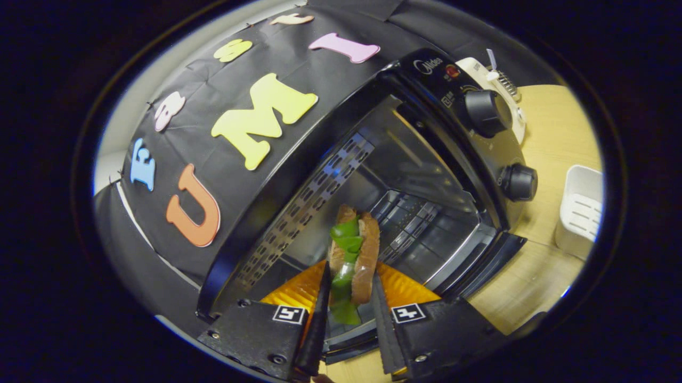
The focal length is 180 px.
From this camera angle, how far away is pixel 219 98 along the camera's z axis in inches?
17.29

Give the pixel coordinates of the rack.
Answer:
(420, 234)

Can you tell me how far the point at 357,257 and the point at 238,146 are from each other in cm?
58.8

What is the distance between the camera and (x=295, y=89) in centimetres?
47.8

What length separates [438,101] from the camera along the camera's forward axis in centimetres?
6.7

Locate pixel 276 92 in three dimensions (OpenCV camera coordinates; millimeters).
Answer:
(-239, -417, 473)

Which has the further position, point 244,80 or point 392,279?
point 244,80

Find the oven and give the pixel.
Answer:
(405, 175)

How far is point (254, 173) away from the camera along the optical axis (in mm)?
512

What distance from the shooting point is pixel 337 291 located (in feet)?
0.338

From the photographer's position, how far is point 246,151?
0.500 meters

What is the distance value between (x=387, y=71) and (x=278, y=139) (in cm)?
52.2

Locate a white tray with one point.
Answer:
(581,212)

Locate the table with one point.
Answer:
(549, 139)

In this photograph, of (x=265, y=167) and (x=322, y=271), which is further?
(x=265, y=167)

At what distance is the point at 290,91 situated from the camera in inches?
18.80

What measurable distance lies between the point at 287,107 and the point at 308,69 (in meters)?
0.202

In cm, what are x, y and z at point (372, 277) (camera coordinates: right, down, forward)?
(1.9, 6.3, 10.3)

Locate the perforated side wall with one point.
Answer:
[303,212]

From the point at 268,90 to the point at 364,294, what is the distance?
0.691 m

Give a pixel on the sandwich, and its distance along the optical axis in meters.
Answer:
[352, 261], 0.111 meters

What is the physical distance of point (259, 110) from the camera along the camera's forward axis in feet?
1.573
